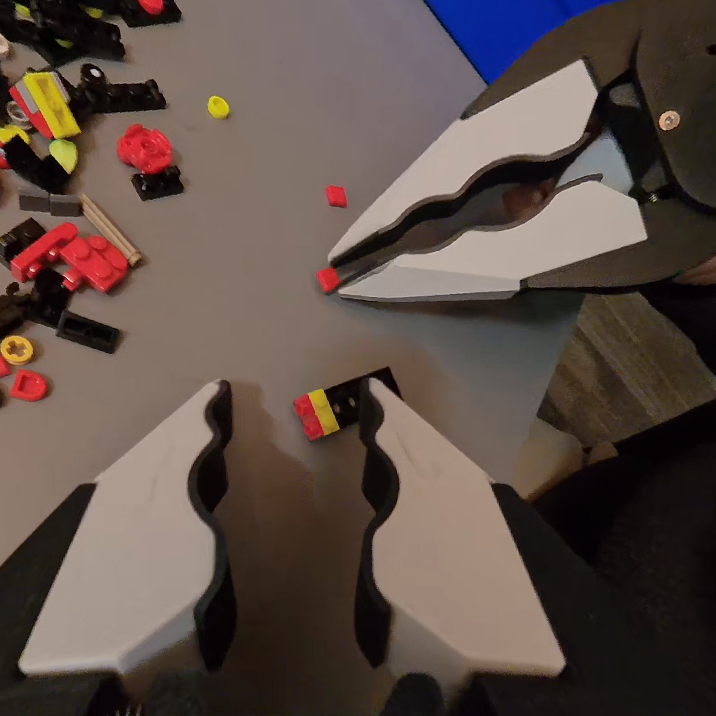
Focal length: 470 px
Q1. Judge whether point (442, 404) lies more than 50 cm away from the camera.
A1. No.

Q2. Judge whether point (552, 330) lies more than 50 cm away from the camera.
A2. No.

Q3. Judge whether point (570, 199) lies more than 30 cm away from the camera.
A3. No.

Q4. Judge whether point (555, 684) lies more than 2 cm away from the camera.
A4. Yes.

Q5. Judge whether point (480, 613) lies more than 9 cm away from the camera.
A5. No.

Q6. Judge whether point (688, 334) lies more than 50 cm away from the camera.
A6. No.

